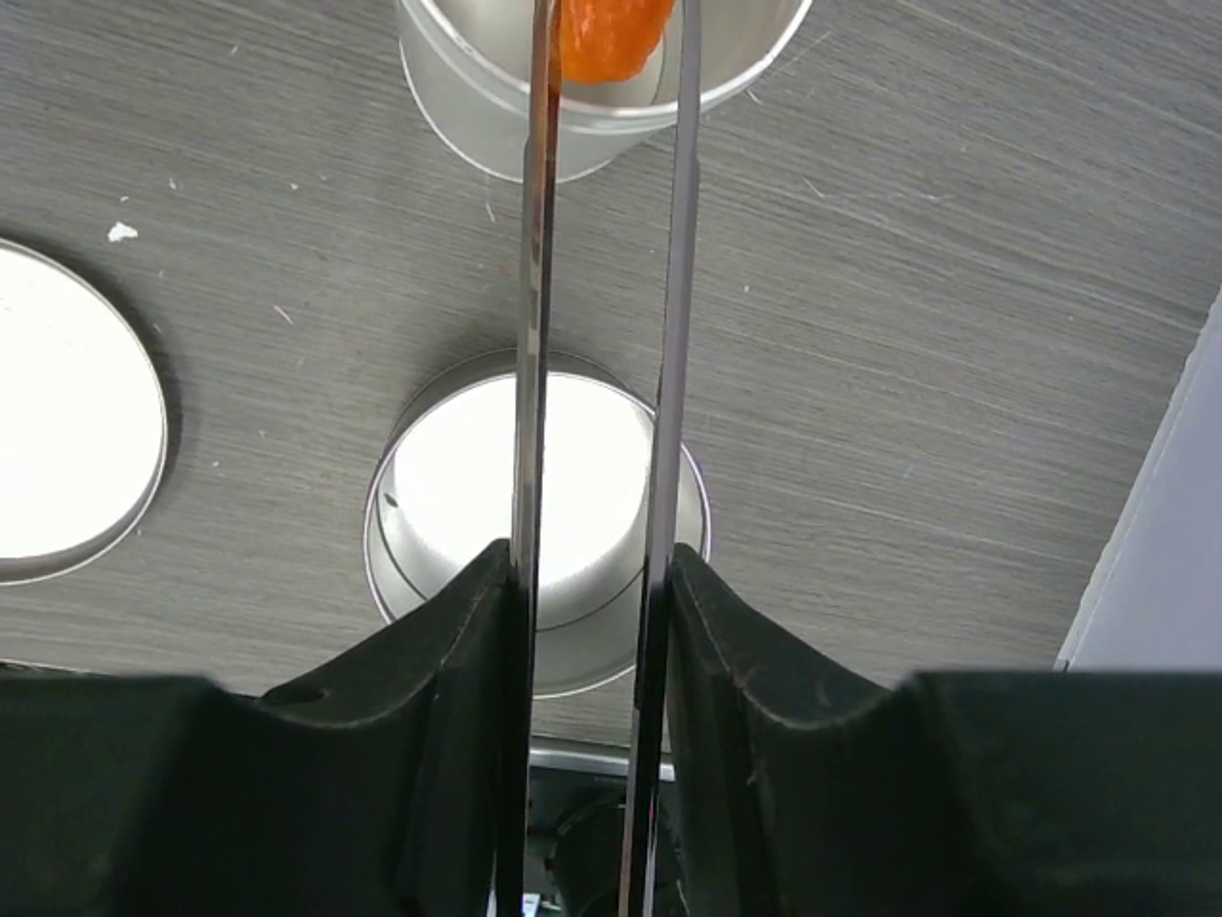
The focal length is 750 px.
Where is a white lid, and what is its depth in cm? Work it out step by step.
Location: (83, 405)
Edges: (83, 281), (83, 545)
Span in pixels = 545 - 281 = 264 px
Real span ~ 10.8 cm
Depth = focal length * real span / span in pixels = 750 * 10.8 / 264 = 30.7 cm
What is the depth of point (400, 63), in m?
0.293
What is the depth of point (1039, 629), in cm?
42.9
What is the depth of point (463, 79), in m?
0.184
